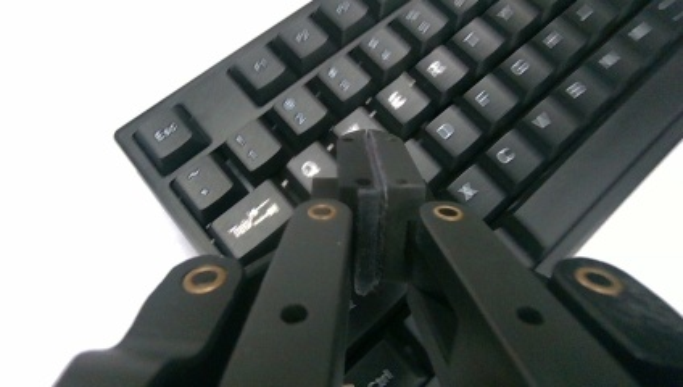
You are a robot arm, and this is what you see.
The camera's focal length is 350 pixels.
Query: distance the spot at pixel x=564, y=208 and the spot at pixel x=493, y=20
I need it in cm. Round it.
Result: approx. 7 cm
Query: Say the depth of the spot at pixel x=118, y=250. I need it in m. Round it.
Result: approx. 0.12 m
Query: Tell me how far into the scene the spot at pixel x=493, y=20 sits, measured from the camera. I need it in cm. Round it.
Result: approx. 13 cm
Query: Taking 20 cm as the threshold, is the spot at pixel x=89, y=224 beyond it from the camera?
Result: no
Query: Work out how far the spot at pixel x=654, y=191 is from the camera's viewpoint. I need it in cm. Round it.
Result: approx. 13 cm
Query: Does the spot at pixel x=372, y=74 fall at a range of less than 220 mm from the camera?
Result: yes
